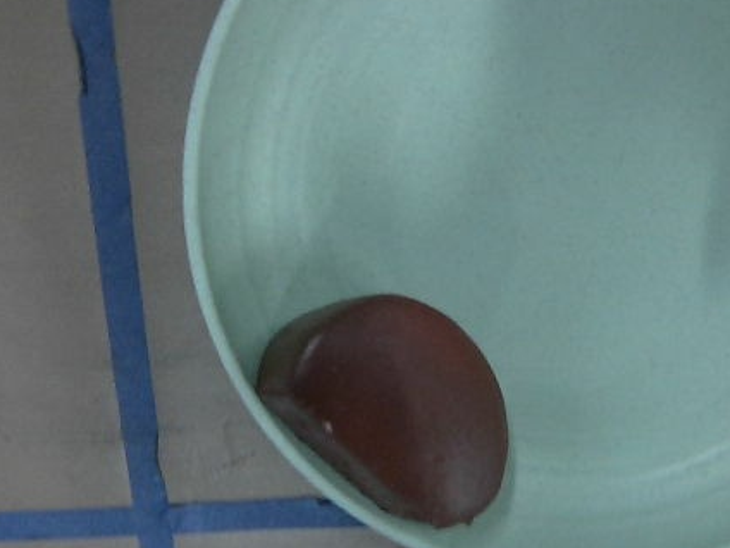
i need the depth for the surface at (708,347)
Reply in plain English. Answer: Measured from the camera, the surface at (708,347) is 8.4 inches away.
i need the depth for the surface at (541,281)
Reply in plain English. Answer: Measured from the camera, the surface at (541,281) is 8.3 inches away.
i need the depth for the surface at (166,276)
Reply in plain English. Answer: Measured from the camera, the surface at (166,276) is 8.6 inches away.
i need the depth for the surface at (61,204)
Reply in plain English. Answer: Measured from the camera, the surface at (61,204) is 8.4 inches away.
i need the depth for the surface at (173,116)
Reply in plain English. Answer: Measured from the camera, the surface at (173,116) is 8.1 inches away.
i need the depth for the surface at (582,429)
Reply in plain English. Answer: Measured from the camera, the surface at (582,429) is 8.7 inches away.
